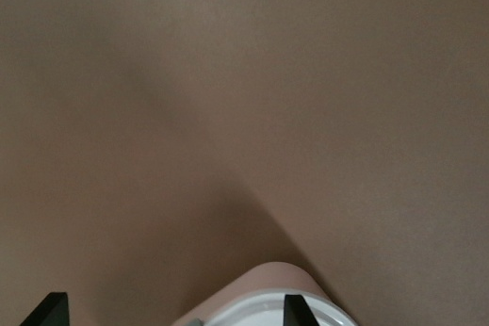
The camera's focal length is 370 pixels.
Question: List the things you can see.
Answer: A brown surface, a pinkish-beige and white rounded object, and dark gripper fingertips.

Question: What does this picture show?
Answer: It shows a plain brown surface with a rounded pinkish-beige object with a white rim at the bottom edge, near the dark tips of your gripper.

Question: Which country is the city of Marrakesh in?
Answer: Morocco

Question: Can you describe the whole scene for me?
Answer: Most of the view is a plain, smooth brown surface with soft shadows on it. At the bottom, partly cut off, is a rounded pinkish-beige object with a white top or rim. Dark gripper fingertips show along the bottom edge.

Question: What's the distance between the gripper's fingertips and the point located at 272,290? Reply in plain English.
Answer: The straight-line distance between the gripper tips and the point located at 272,290 is 11.4 centimeters.

